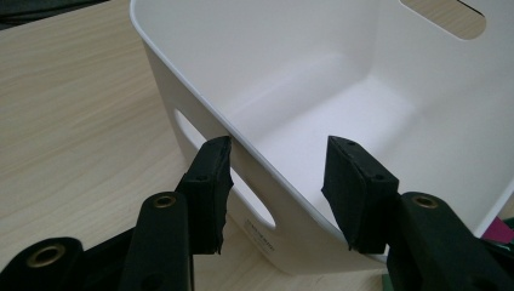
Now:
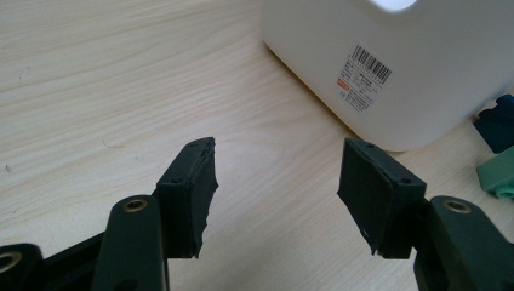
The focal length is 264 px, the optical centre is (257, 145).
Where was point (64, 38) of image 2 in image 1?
[9, 164]
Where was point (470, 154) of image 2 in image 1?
hidden
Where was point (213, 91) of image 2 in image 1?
hidden
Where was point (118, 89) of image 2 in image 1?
[63, 223]
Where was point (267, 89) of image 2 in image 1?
hidden
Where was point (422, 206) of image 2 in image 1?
on the gripper
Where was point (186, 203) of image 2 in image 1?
on the gripper
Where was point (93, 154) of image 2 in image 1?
out of view
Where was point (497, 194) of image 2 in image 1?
out of view
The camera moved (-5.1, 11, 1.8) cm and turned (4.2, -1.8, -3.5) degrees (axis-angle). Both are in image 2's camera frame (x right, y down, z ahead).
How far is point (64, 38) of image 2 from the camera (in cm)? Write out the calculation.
In image 1: (9, 164)
Lens distortion: small
Corrected for the turn = (9, 164) rotated by (-4.2, 1.8, 3.5) degrees = (22, 168)
Shift in y = 168 − 38 = 130 px
Pixels from centre = 168 − 145 = 23 px
Depth = (focal length × move down − pixels from centre × move ahead) / shift = (264 × 11 − 23 × 1.8) / 130 = (2904 − 41.4) / 130 = 2862.6 / 130 = 22.0 cm
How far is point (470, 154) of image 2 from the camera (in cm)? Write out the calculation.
In image 1: hidden, so can't triangulate
Depth ≈ 19.2 cm
